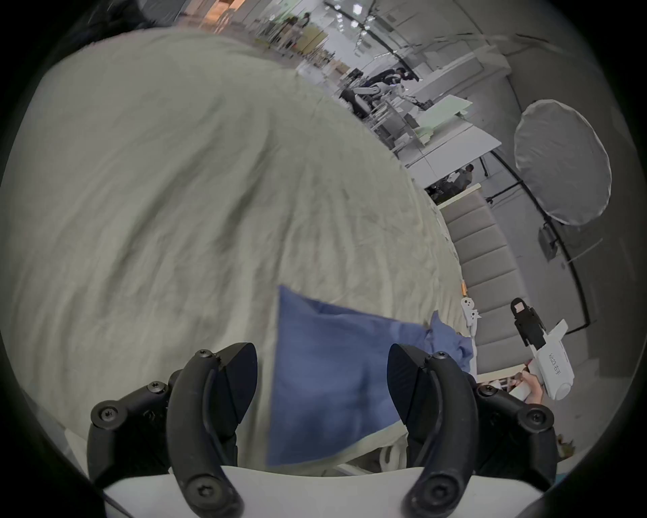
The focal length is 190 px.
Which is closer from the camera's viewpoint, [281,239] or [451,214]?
[281,239]

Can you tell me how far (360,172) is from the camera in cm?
42.3

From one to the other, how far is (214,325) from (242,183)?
143 millimetres

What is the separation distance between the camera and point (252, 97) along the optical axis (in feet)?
0.876

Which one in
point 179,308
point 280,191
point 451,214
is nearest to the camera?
point 179,308

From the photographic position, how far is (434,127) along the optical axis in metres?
2.755

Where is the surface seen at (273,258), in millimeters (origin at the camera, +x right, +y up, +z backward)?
(-47, 1, -177)

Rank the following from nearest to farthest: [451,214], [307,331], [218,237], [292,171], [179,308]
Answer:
[179,308]
[218,237]
[307,331]
[292,171]
[451,214]

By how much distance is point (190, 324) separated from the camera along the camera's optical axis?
0.107 m

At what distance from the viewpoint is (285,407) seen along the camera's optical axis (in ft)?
0.407

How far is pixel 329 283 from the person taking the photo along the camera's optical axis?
0.213 meters

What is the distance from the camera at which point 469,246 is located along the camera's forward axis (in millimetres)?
950

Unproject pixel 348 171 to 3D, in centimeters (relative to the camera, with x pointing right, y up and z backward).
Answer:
(5.3, 18.6, -37.6)

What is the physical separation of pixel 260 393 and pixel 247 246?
0.124 meters

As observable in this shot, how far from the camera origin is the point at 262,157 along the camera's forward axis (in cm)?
21.8

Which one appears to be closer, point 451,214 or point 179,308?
point 179,308

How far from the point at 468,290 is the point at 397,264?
86.2cm

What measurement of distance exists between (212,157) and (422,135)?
4.061m

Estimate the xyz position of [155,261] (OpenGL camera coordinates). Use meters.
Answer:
(-0.121, -0.001, -0.103)

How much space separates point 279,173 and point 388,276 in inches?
9.21

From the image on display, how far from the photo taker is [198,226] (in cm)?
13.6

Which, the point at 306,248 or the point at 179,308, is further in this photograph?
the point at 306,248

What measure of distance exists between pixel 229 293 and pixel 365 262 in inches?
7.83
